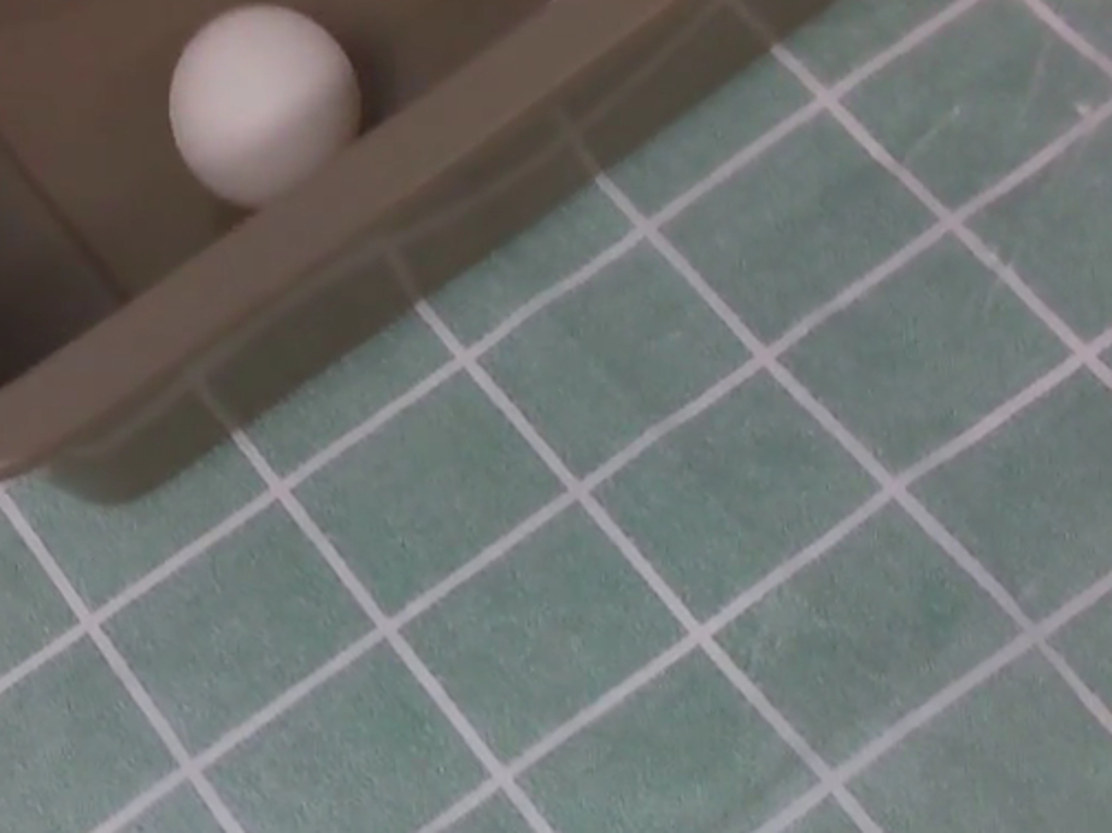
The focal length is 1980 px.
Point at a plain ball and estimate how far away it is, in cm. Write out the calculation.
Location: (262, 82)
Edges: (183, 158), (333, 39)
Span in the image = sqrt((333 - 183)**2 + (158 - 39)**2) = 191 px
Real span ~ 4.0 cm
Depth = focal length * real span / span in the image = 1980 * 4.0 / 191 = 41.5 cm
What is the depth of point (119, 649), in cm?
40.5
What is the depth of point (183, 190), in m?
0.441
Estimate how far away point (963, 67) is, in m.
0.425
